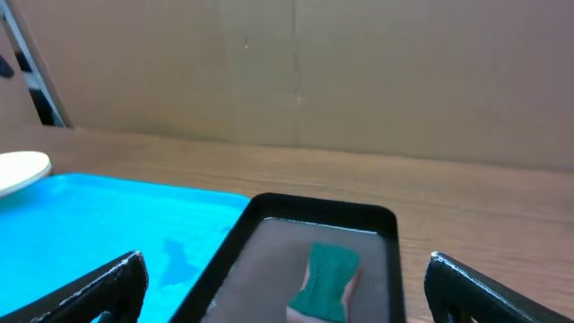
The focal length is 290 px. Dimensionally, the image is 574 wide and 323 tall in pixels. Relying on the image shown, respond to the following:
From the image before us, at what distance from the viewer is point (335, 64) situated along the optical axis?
1.819 ft

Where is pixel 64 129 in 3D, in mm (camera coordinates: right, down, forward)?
(-644, -90, 842)

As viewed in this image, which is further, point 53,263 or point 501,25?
point 501,25

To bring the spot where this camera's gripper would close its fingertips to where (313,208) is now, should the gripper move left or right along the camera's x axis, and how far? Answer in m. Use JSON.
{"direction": "right", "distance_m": 0.039}

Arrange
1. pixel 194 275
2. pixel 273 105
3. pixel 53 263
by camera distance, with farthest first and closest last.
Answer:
1. pixel 273 105
2. pixel 53 263
3. pixel 194 275

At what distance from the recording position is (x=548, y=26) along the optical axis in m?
0.439

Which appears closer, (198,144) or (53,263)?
(53,263)

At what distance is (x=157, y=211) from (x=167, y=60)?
38.6 centimetres

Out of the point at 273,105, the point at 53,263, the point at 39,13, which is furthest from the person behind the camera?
the point at 39,13

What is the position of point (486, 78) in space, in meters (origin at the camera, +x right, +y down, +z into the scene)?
(0.346, -0.140, 0.494)

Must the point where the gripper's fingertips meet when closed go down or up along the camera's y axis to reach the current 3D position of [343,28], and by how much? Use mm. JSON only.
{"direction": "up", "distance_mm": 272}

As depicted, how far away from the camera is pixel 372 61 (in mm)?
533

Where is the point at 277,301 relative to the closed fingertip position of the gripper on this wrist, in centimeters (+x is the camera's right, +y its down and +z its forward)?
(-0.7, 10.8, 20.0)

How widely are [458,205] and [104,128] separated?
0.929 meters

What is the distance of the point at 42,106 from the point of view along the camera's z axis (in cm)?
94.1

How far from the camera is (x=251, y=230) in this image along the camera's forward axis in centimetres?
39.0

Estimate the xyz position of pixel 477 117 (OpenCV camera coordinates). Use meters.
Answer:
(0.353, -0.079, 0.528)

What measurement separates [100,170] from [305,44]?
481 mm

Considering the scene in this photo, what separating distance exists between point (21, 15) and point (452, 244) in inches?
43.72

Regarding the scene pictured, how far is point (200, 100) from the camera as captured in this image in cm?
68.5

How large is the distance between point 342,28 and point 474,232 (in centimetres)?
39.1

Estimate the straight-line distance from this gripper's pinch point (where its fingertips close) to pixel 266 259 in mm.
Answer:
267

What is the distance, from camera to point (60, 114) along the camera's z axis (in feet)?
2.970

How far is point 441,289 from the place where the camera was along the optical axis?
0.280 feet

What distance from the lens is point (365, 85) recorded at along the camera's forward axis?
558 mm

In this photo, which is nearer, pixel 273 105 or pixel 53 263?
pixel 53 263

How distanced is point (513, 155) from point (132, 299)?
661mm
